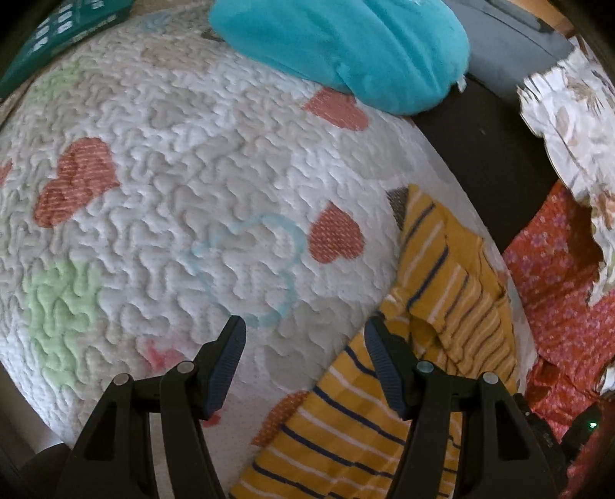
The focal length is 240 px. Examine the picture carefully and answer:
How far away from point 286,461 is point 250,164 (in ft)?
0.84

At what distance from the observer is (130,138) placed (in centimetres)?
14.9

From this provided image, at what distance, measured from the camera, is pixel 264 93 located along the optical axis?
221 millimetres

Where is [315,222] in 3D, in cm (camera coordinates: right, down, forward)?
(0.9, -3.4, 21.5)

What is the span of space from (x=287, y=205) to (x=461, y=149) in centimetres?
37.4

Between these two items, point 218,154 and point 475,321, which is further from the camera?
point 475,321

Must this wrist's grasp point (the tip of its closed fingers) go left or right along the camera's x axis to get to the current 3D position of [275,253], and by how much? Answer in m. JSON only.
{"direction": "left", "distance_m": 0.024}

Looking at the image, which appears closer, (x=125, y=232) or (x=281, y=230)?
(x=125, y=232)

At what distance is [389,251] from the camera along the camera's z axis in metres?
0.24

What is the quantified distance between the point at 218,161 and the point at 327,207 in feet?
0.36

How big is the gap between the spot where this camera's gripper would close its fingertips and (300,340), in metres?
0.06

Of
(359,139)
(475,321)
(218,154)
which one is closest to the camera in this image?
(218,154)

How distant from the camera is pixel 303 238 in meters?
0.21

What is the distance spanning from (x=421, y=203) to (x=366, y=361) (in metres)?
0.20

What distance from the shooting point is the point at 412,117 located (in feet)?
1.18

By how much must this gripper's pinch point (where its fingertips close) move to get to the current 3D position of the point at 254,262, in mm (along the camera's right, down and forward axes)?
(-40, -32, 52)

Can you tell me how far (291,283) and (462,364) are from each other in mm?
224

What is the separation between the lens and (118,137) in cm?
14.3

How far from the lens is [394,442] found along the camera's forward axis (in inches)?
6.66

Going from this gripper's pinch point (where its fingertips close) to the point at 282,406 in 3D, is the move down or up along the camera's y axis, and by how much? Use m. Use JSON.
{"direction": "down", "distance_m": 0.080}

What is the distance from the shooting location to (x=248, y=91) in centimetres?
21.3

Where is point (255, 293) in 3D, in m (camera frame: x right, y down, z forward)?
(-0.038, 0.026, 0.176)

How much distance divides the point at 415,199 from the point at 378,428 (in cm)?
25.8

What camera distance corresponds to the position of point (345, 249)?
0.727 ft

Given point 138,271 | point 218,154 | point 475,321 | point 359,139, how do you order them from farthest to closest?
point 359,139
point 475,321
point 218,154
point 138,271

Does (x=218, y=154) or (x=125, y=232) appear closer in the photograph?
(x=125, y=232)

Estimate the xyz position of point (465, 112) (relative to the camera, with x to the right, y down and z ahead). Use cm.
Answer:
(28.8, -26.5, 29.2)
